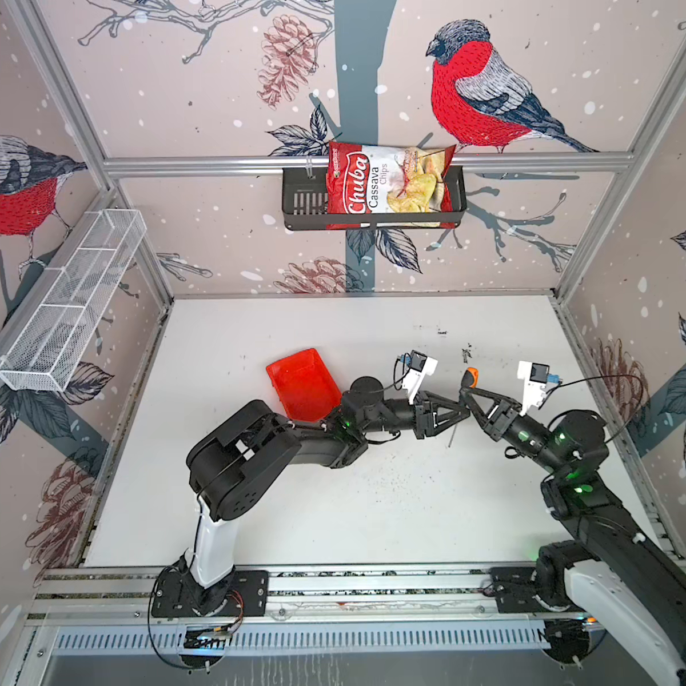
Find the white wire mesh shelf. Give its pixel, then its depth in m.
(81, 284), 0.827 m
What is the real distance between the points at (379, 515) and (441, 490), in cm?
14.2
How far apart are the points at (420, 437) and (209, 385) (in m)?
0.576
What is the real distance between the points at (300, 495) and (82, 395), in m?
0.517
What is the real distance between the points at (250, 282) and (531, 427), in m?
0.867
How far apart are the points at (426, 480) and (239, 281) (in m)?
0.760
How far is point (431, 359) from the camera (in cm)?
74.2
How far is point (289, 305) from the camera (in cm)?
125.8
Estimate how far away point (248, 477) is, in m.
0.495
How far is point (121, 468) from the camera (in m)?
0.913
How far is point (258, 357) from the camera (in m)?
1.091
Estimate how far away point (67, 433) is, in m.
0.850
